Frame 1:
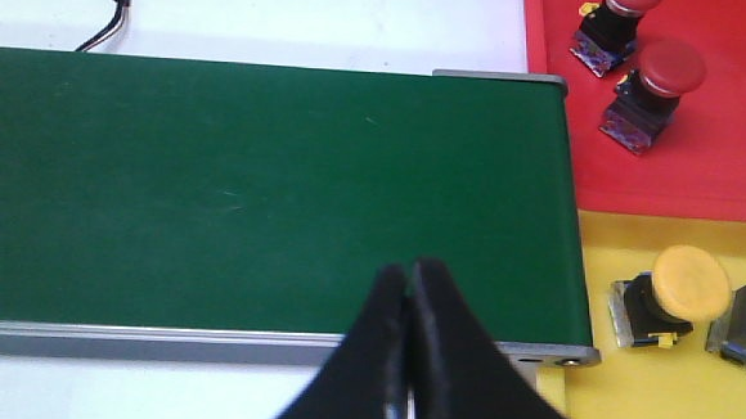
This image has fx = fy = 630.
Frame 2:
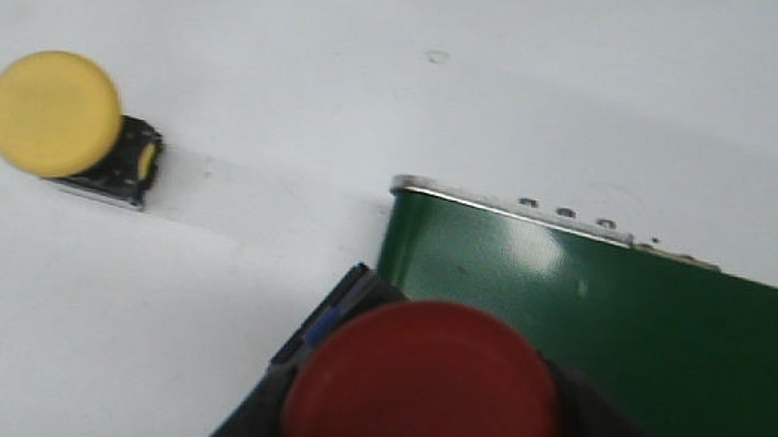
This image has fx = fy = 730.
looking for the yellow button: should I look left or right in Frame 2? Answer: Left
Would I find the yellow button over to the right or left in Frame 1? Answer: Right
